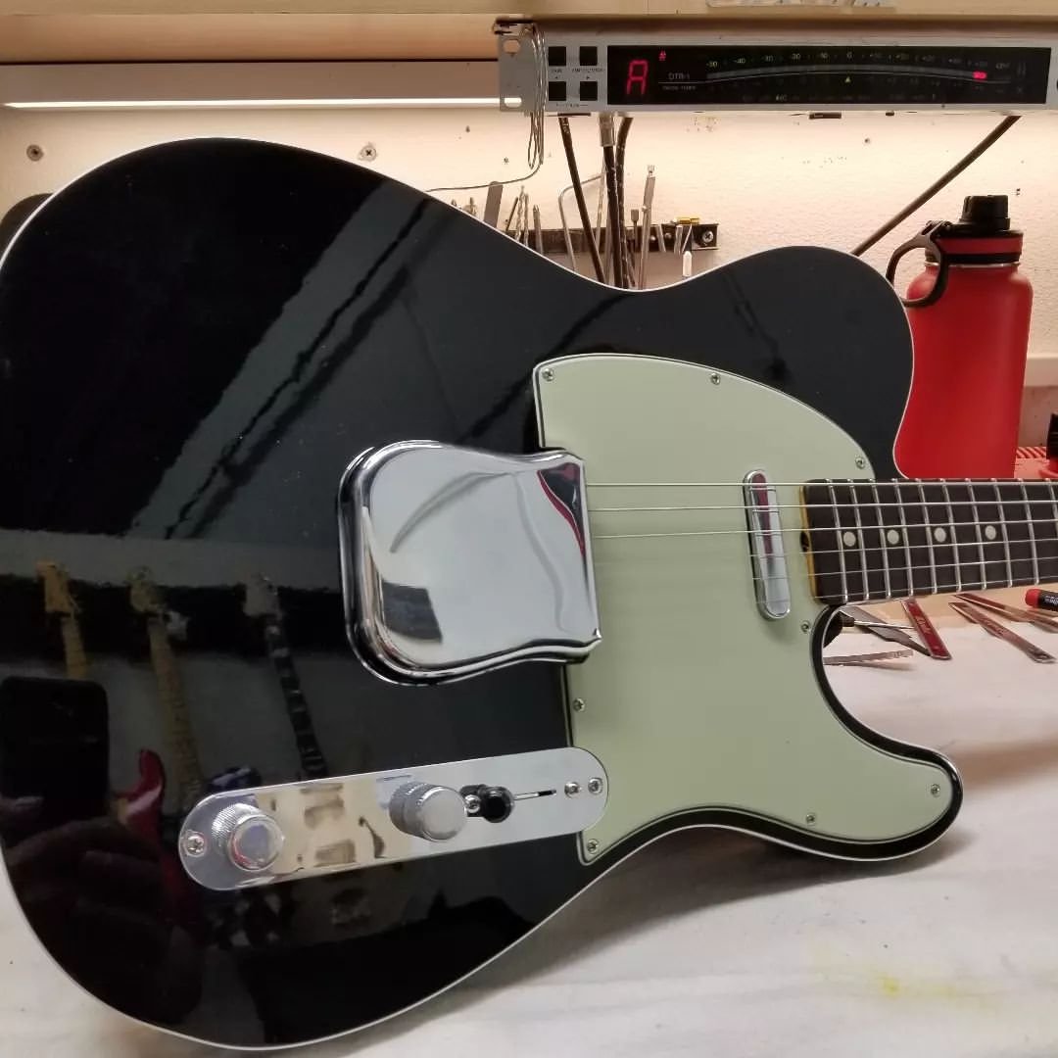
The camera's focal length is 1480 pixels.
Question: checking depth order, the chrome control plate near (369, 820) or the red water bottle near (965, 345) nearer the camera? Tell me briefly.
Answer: Going with the chrome control plate.

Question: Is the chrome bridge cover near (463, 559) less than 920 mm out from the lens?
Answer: Yes.

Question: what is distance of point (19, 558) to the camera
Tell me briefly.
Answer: Maybe 526 mm.

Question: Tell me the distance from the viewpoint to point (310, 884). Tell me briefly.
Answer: Somewhere near 558 mm.

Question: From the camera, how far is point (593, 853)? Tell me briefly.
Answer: 601 mm from the camera.

